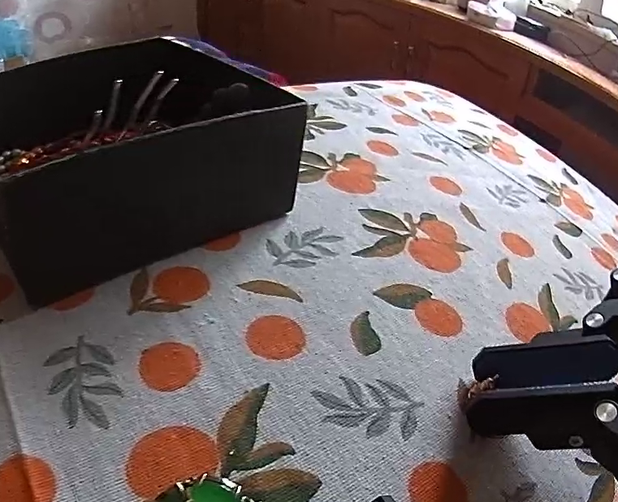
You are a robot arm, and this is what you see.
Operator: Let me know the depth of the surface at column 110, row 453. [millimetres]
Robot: I'd estimate 126 mm.
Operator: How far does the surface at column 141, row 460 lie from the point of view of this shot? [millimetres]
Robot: Looks like 126 mm.
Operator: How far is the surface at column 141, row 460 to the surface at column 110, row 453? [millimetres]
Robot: I get 10 mm.
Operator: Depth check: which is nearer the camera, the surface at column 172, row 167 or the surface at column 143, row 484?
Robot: The surface at column 143, row 484 is nearer the lens.
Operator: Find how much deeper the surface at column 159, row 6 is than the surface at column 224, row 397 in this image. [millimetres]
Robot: Depth difference is 1795 mm.
